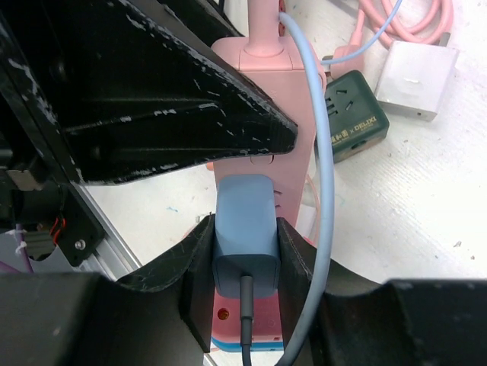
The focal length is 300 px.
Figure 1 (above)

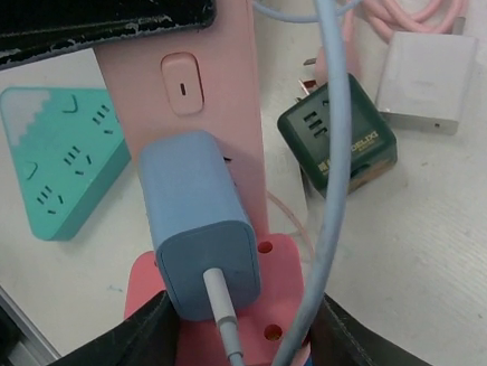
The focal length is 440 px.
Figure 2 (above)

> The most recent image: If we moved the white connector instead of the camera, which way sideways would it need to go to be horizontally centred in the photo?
Left.
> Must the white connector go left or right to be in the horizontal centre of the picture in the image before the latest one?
Left.
